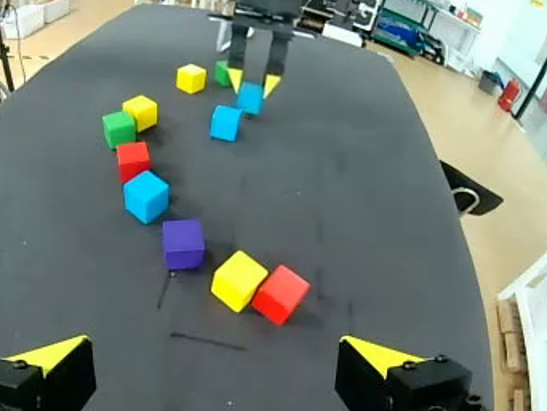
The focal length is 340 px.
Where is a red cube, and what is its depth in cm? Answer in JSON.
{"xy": [275, 299], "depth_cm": 24.2}
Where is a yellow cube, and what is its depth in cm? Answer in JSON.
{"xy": [237, 279], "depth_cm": 24.9}
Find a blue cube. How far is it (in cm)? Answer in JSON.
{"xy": [144, 191], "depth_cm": 29.1}
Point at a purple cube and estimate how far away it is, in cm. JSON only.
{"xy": [183, 234], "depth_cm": 26.7}
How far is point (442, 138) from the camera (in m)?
2.071
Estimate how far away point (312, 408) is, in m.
0.220
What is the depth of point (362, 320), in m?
0.272
